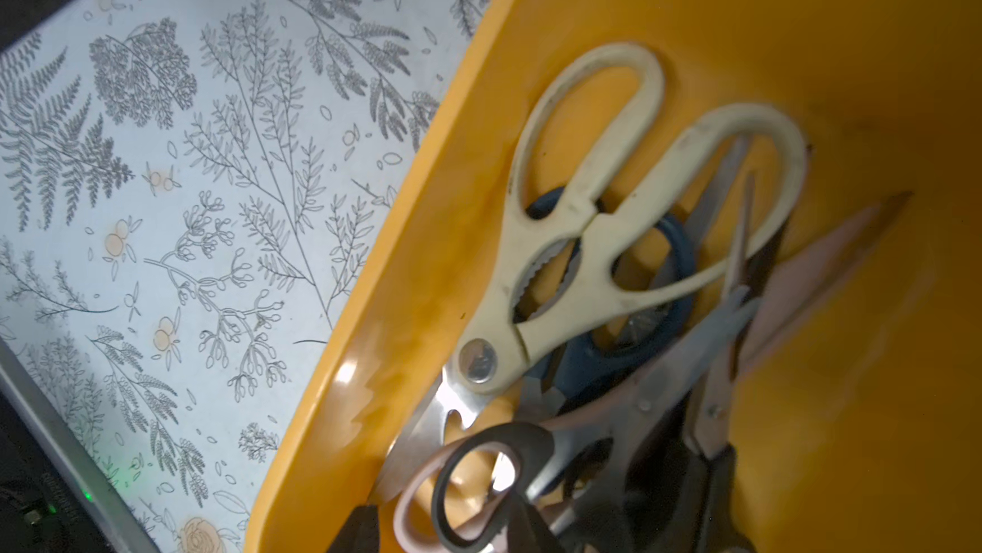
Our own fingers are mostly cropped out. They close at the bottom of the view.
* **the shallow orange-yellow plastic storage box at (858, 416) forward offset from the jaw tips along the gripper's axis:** 35 millimeters
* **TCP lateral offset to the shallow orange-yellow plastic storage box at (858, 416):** 136 millimeters right
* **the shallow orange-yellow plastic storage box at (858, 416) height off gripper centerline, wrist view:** 3 millimeters up
